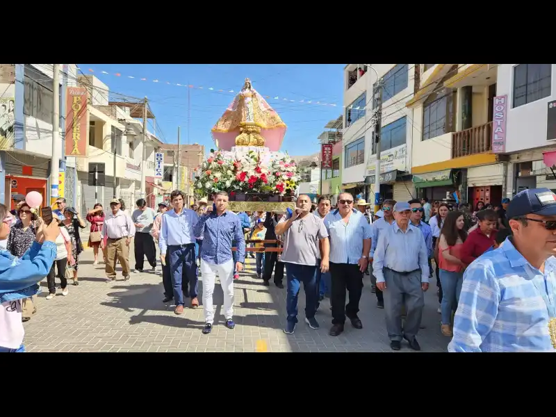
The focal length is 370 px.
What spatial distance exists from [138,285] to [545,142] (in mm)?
11255

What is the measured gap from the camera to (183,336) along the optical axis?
491 centimetres

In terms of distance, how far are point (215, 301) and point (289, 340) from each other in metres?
2.17

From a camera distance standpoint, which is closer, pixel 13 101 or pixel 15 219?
pixel 15 219

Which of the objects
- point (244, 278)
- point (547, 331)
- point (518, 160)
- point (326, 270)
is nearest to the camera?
point (547, 331)

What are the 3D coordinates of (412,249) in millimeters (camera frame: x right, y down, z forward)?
(1690, 511, 4691)

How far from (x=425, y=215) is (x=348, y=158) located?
18.1 metres

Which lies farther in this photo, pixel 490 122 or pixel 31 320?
pixel 490 122

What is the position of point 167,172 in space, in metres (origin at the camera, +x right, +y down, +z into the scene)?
(-14.80, -4.90, 49.74)

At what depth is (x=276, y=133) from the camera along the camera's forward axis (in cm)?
708

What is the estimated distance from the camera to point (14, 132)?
45.5 feet

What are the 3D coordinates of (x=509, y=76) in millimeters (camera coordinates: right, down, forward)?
(7416, -4250, 12015)

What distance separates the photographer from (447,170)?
52.4ft

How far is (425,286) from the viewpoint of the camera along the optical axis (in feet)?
15.8

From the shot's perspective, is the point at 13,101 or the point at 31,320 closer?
the point at 31,320

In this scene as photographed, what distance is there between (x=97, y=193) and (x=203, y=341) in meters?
22.7

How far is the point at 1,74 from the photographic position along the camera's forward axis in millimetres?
13727

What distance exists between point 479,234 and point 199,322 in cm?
401

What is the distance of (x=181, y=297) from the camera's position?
237 inches

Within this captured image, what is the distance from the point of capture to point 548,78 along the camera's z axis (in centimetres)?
1043

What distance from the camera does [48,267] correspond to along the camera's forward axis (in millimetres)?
2516

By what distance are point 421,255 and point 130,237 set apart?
6303 millimetres

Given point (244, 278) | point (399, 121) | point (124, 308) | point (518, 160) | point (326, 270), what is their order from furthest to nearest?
point (399, 121)
point (518, 160)
point (244, 278)
point (124, 308)
point (326, 270)
